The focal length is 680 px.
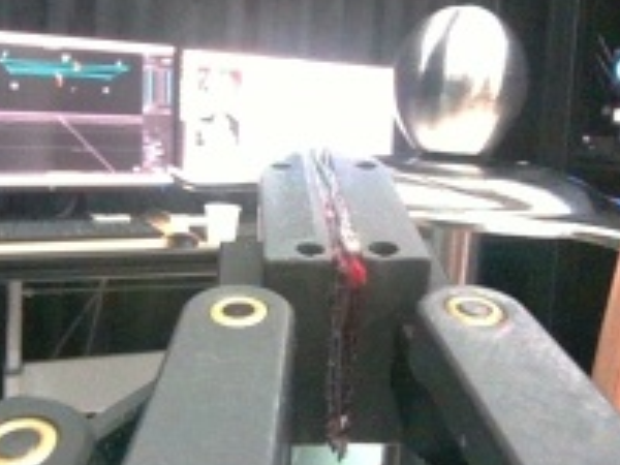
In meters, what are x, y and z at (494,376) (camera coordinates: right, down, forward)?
(0.017, 0.013, 0.065)

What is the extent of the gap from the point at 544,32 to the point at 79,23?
124.5 centimetres

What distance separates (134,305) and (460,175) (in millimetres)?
1844

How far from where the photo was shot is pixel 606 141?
1.497 metres

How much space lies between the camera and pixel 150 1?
1942 mm

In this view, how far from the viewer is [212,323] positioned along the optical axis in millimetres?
71

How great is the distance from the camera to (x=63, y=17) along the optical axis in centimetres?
183.2

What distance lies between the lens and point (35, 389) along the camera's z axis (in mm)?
1586

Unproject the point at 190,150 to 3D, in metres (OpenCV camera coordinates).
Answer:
(-0.297, -0.203, 1.638)

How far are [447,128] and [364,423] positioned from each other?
90 millimetres

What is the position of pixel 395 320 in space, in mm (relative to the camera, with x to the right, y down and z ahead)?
(10, 11, 84)

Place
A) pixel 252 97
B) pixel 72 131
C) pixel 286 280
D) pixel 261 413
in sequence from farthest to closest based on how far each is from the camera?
pixel 252 97
pixel 72 131
pixel 286 280
pixel 261 413

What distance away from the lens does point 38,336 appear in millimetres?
1791

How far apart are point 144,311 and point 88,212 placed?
16.94 inches

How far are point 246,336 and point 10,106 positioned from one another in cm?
152.8

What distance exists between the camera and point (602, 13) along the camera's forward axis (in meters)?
1.496

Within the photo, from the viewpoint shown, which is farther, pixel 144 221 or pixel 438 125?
pixel 144 221

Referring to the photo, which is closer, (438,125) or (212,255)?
(438,125)

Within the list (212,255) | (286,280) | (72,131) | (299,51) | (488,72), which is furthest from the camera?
(299,51)

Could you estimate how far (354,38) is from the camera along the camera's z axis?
2.304 meters

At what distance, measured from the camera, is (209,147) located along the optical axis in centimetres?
165.9

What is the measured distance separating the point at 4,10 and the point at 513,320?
1999 millimetres

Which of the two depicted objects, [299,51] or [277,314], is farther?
[299,51]
